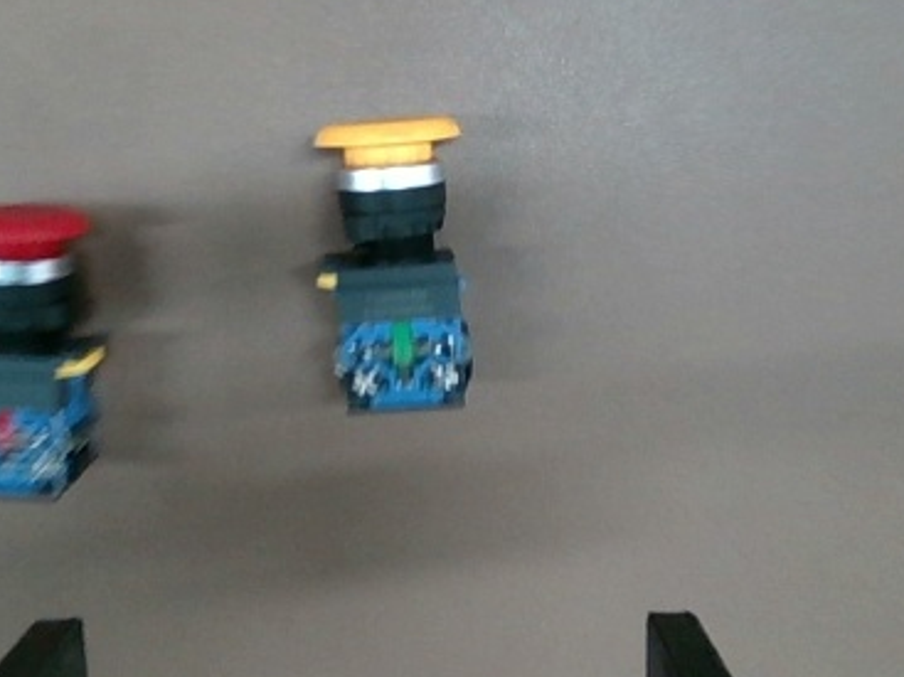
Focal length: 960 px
With depth held fixed, what translation aligns the gripper with the yellow button at <392, 272>? A rough figure will do.
The end effector points straight at the yellow button at <392, 272> after shifting 0 inches right and 2 inches up.
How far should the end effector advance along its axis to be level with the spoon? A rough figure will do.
The camera can't see the spoon from here.
